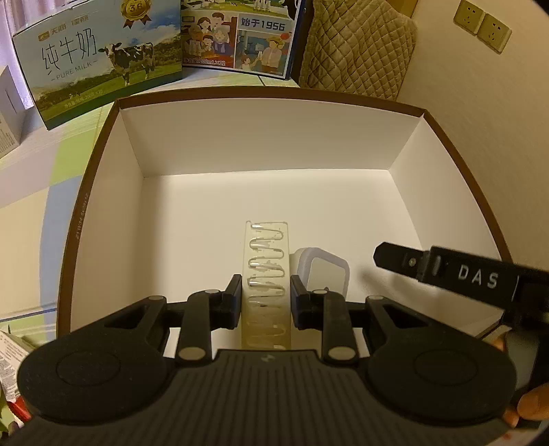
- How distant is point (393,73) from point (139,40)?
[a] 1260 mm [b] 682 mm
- [b] 682 mm
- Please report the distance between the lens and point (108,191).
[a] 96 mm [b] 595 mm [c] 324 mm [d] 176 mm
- [d] 176 mm
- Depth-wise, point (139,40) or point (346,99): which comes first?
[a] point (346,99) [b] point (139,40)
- [a] point (346,99)
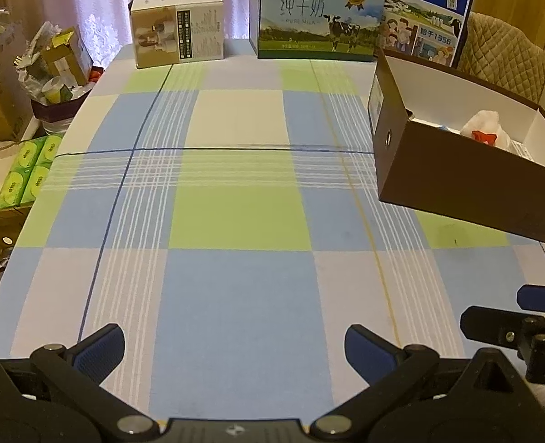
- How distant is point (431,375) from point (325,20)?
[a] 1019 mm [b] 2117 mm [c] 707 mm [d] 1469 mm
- [c] 707 mm
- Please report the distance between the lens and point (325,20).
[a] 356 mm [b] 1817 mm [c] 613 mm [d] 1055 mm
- [c] 613 mm
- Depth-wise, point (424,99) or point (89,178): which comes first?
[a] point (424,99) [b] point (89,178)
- [b] point (89,178)
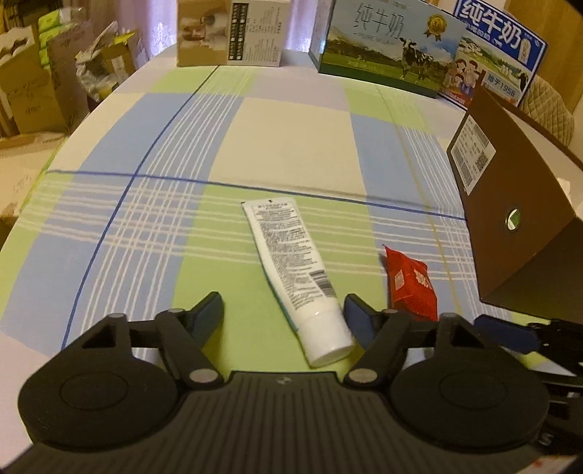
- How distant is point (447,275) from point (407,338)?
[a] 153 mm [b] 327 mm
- [a] 153 mm
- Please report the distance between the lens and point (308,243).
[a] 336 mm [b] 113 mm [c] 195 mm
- [c] 195 mm
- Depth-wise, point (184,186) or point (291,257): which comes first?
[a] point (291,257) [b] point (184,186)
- [a] point (291,257)
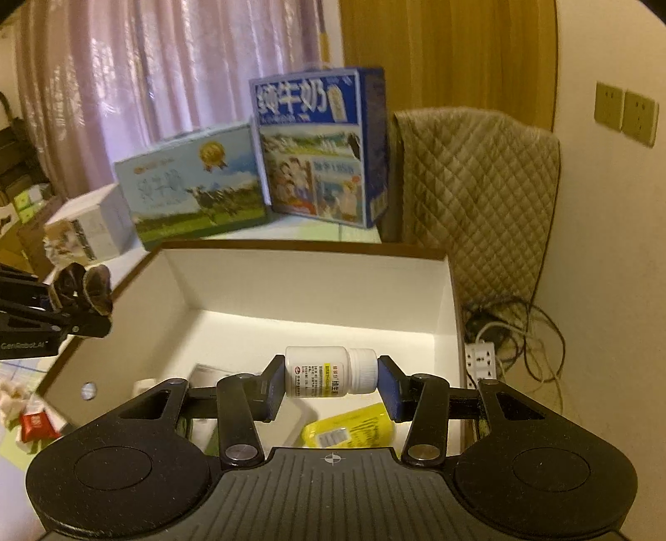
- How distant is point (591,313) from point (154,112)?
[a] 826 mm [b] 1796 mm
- [b] 1796 mm
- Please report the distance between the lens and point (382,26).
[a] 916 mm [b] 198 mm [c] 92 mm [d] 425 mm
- [d] 425 mm
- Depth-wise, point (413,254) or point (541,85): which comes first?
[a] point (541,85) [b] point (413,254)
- [b] point (413,254)
